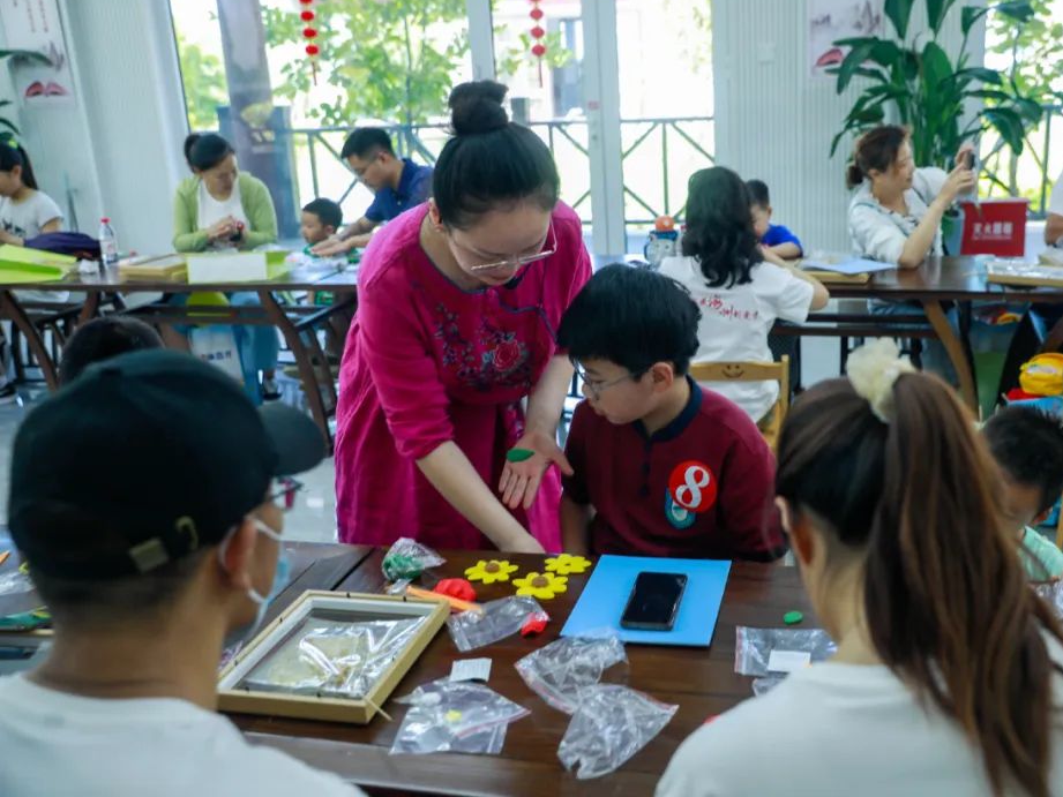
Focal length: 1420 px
What's the camera's distance to the clear plastic bag at (332, 658) in metres? -> approximately 1.67m
How far is the blue clipboard at (620, 591) from me, looking through this camera in metres? -> approximately 1.79m
If I'm looking through this camera, how far away is pixel (127, 633) in metres? -> approximately 1.23m
In the actual world, the clear plastic bag at (332, 658) is how far from the blue clipboard at (620, 591) in metres? -> approximately 0.36m
Compute the depth difference, the white face mask at (277, 573) minus the black baseball cap at (146, 465). In metres, please. -> approximately 0.19m
Range to pixel (114, 645) in metres? -> approximately 1.22m
